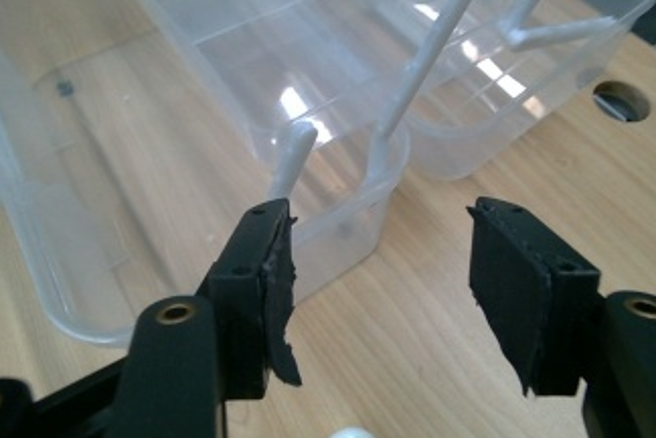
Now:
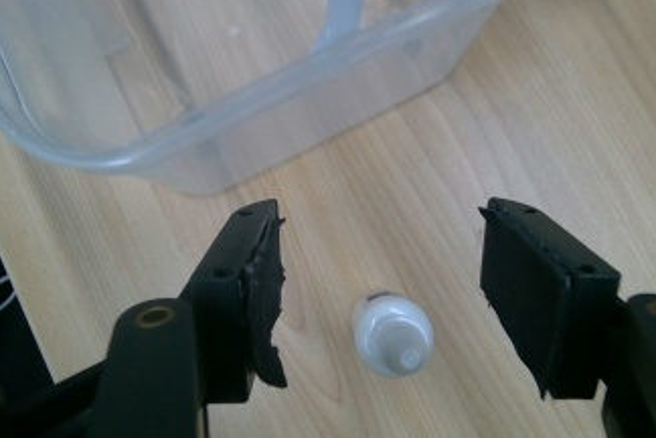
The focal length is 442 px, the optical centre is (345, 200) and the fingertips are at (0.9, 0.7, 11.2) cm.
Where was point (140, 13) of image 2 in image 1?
[140, 233]
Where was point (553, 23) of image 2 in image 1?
[446, 203]
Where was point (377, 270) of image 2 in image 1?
[338, 413]
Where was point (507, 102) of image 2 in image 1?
[423, 263]
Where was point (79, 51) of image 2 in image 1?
[92, 266]
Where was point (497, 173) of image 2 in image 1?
[424, 317]
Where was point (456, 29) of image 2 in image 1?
[372, 212]
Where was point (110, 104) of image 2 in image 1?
[114, 302]
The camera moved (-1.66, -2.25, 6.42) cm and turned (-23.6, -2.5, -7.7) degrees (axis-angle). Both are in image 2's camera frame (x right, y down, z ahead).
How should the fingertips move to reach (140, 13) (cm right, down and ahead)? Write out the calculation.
Same point in image 1: (140, 233)
Lens distortion: small
With the camera's turn undone = (140, 233) rotated by (23.6, 2.5, 7.7) degrees = (160, 18)
Shift in x = 160 - 140 = 20 px
Pixels from centre = 160 - 345 = -185 px
Depth = (focal length * move right - pixels from centre * move ahead) / shift = (442 * (-1.66) - (-185) * 6.42) / 20 = (-733.72 - (-1187.7)) / 20 = 453.98 / 20 = 22.7 cm
Right of the camera: about -10.7 cm
Down from the camera: about -9.8 cm
From the fingertips = (right, down, depth) - fingertips = (-10.7, -9.8, 22.7) - (0.9, 0.7, 11.2) = (-11.6, -10.5, 11.5) cm
Between the fingers? no
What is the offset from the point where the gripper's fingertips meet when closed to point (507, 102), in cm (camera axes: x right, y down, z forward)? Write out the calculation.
Same point in image 1: (423, 263)
Lens distortion: small
With the camera's turn undone = (423, 263) rotated by (23.6, 2.5, 7.7) degrees = (448, 90)
Shift in x = 448 - 507 = -59 px
Pixels from centre = 448 - 345 = 103 px
Depth = (focal length * move right - pixels from centre * move ahead) / shift = (442 * (-1.66) - 103 * 6.42) / (-59) = (-733.72 - 661.26) / (-59) = -1394.98 / (-59) = 23.6 cm
Right of the camera = (x - centre x) * depth / focal length = (507 - 345) * 23.6 / 442 = 8.6 cm
Down from the camera = (y - centre y) * depth / focal length = (102 - 200) * 23.6 / 442 = -5.2 cm
From the fingertips = (right, down, depth) - fingertips = (8.6, -5.2, 23.6) - (0.9, 0.7, 11.2) = (7.7, -5.9, 12.4) cm
Between the fingers? no
